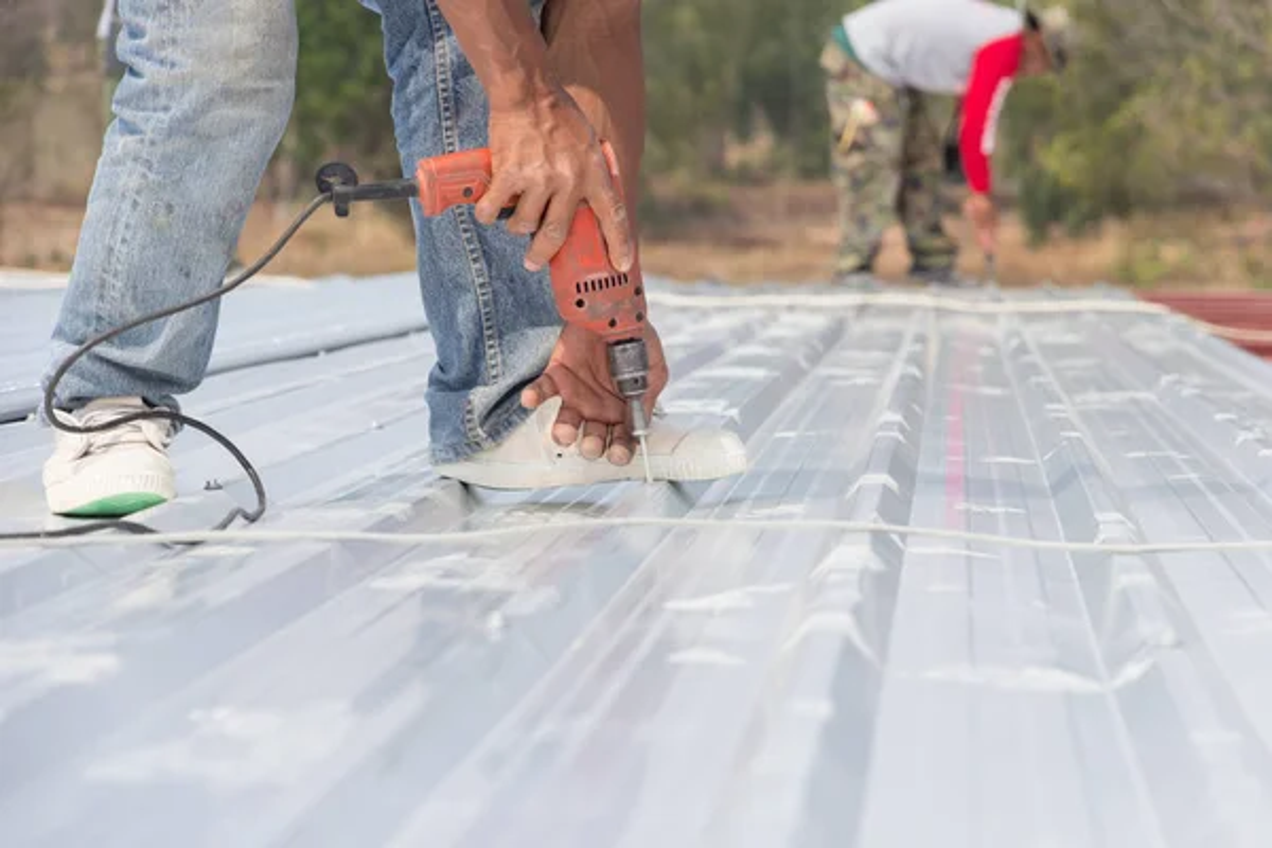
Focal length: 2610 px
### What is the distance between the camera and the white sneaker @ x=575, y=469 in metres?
2.38 m

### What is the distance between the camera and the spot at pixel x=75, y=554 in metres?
2.08 m

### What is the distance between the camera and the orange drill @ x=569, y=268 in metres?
2.23 m

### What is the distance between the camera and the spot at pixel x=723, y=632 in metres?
1.89 m

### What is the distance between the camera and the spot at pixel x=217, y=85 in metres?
2.30 m

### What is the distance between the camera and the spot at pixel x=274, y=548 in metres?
2.12 m

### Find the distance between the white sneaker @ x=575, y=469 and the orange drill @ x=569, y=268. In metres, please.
0.23 m

